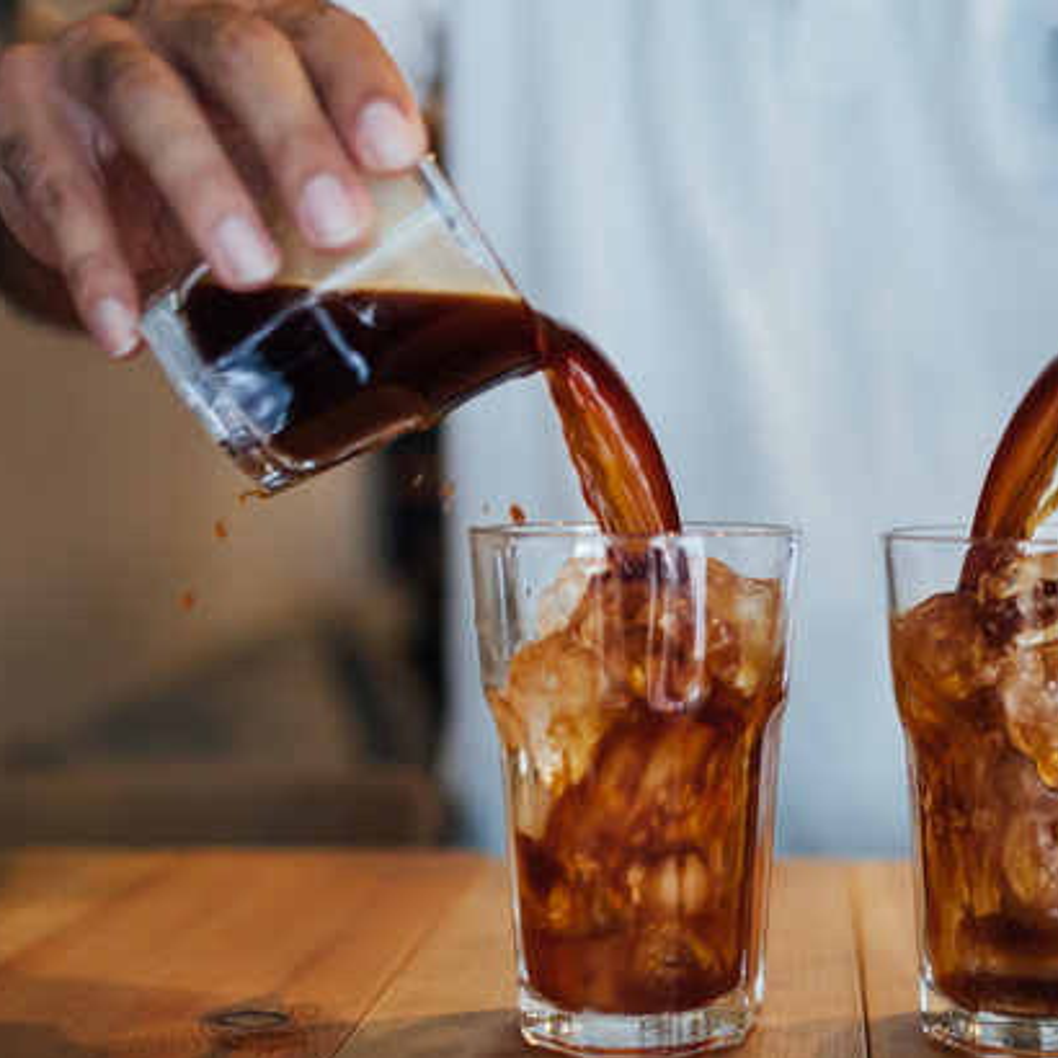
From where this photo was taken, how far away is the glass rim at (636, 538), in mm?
Around 612 millimetres
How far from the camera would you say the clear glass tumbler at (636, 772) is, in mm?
Around 622 millimetres
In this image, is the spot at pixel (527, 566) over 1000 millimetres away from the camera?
No
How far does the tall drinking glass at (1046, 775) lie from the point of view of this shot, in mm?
Around 621 millimetres
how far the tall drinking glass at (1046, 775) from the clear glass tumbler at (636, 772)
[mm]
Around 107 millimetres
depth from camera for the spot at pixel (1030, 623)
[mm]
Around 616 millimetres
